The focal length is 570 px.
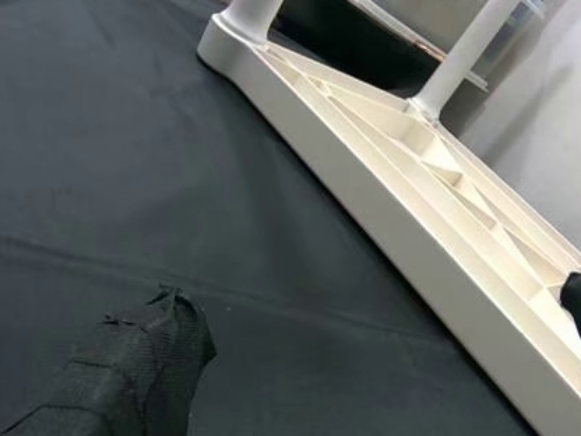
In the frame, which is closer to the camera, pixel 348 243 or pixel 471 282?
pixel 471 282

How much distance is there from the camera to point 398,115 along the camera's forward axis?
2.285 ft

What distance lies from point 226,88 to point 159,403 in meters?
0.468

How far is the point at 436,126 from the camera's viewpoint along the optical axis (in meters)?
0.767

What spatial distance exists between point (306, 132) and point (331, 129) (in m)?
0.025

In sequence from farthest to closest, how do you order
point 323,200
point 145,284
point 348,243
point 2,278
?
point 323,200 > point 348,243 > point 145,284 > point 2,278

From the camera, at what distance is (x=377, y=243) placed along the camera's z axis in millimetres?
418

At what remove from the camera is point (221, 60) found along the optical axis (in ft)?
1.760

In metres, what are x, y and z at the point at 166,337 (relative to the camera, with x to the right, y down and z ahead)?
(-0.018, 0.017, 0.082)

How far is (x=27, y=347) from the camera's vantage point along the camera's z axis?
0.192m

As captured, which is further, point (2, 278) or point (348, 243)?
point (348, 243)

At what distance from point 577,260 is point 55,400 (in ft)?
2.087

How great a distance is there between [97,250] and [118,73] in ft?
0.668

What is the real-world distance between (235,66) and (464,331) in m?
0.321

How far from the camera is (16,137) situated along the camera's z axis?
0.284m

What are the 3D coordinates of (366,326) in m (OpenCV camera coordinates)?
(0.044, 0.064, 0.326)

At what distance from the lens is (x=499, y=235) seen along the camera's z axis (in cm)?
51.7

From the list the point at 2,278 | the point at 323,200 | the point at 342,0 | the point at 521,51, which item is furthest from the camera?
the point at 521,51

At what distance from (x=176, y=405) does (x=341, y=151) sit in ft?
1.240

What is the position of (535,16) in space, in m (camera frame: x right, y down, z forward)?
(0.388, -0.321, 0.881)

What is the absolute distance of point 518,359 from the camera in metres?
0.337

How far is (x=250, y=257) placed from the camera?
316 mm

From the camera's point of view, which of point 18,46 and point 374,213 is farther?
point 374,213
